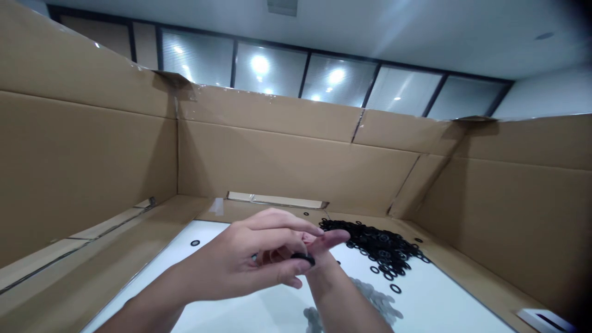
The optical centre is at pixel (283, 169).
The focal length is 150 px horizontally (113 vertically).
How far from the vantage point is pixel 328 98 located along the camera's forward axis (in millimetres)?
2649

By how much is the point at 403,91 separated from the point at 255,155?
12.551ft

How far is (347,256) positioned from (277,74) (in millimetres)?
2978

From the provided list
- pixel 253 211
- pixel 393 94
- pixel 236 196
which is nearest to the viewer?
pixel 253 211

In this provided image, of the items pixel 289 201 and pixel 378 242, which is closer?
pixel 378 242

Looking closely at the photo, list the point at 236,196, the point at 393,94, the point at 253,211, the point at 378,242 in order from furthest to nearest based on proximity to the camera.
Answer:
1. the point at 393,94
2. the point at 236,196
3. the point at 253,211
4. the point at 378,242

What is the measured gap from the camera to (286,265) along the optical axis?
0.432 ft

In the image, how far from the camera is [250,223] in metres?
0.148

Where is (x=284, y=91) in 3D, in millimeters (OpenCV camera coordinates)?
(20, -1672, 2346)

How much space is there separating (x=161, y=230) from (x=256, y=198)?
39.4 centimetres

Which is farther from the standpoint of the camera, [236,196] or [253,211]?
[236,196]

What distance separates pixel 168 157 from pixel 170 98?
0.301m

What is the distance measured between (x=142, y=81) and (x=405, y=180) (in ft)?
3.628

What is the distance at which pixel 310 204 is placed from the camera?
2.559ft

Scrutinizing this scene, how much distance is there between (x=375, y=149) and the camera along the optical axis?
0.630 m

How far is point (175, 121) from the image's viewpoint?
0.582 m

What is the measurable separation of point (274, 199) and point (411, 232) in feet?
2.148

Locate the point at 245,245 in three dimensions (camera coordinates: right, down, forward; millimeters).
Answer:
(-32, 87, 126)

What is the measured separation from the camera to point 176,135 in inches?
23.89

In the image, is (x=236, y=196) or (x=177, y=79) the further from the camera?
(x=236, y=196)

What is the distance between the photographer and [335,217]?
687 millimetres

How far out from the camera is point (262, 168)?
644 mm

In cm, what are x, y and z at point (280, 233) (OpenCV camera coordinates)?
(-0.2, 8.1, 13.8)
